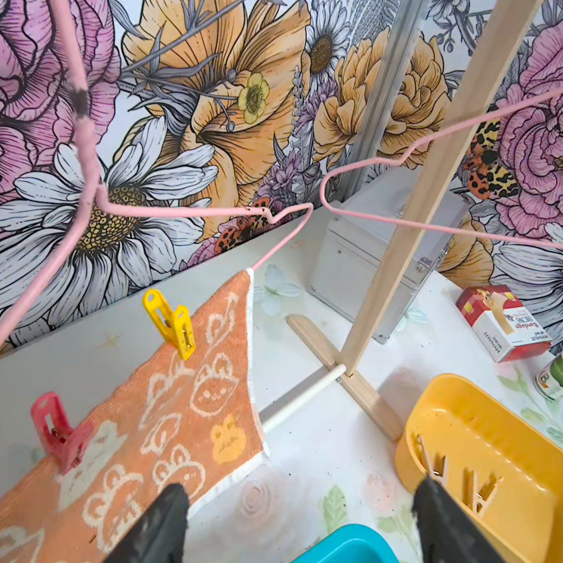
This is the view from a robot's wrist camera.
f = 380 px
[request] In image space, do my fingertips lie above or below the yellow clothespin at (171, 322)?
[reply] In the image, the fingertips are below the yellow clothespin at (171, 322).
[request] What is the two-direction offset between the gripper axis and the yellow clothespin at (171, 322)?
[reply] It's 8.3 cm left and 3.2 cm down.
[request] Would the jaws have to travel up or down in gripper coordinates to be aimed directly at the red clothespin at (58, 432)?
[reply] Shift down.
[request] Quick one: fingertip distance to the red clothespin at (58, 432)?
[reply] Distance is 15.1 cm.
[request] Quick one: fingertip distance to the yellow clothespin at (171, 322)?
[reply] Distance is 16.2 cm.
